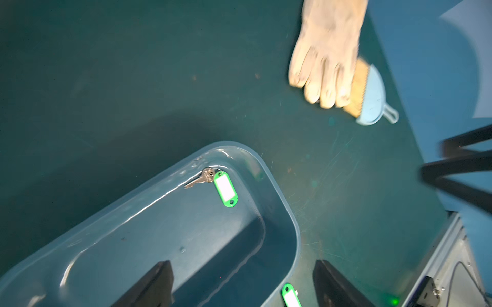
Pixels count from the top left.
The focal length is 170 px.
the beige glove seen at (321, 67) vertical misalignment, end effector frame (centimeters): up by 9.0
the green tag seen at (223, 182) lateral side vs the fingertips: left
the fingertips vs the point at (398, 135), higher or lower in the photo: lower
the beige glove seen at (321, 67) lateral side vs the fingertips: right
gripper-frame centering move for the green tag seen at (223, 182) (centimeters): left by 2.7 / down by 3.8
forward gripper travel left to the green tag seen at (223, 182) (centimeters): 12.9
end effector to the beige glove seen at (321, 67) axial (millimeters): 269
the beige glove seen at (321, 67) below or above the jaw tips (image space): above
